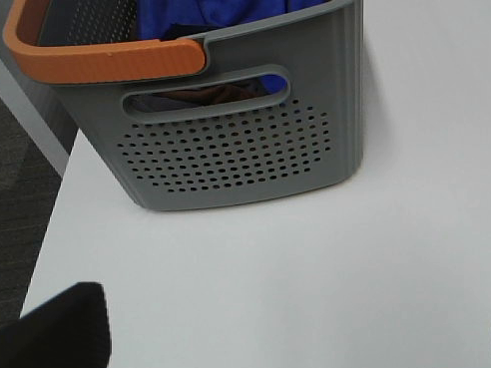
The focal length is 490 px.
For alignment with the orange handle at column 106, row 60, is a left correction of the hand required?
Yes

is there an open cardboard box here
No

Where in the image do you see the grey perforated basket, and how far from the camera (in cm)?
column 245, row 159, 41 cm

